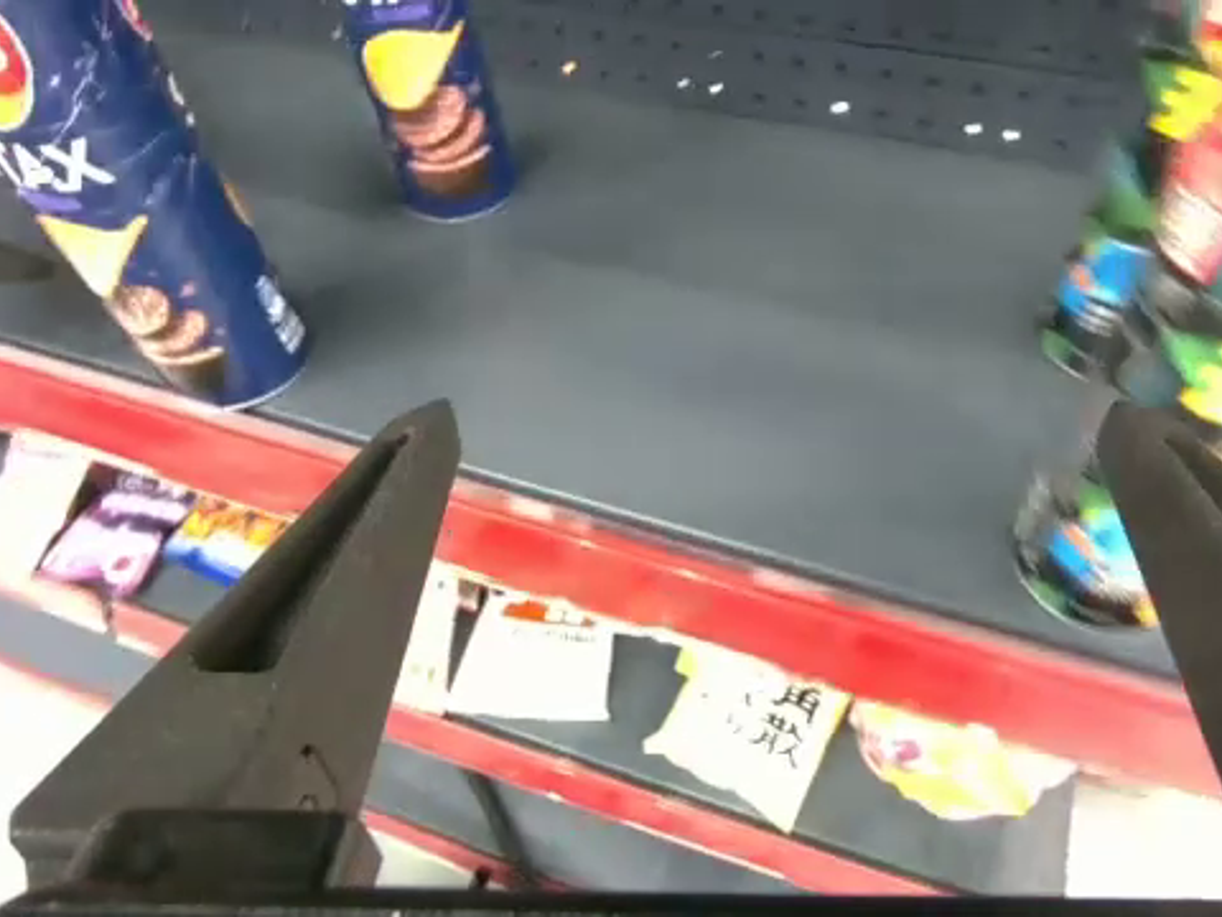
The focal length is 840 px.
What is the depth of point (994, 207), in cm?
43.7
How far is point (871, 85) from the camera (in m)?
0.464
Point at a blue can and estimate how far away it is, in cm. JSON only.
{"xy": [47, 77], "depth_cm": 24.9}
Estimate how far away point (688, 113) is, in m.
0.506
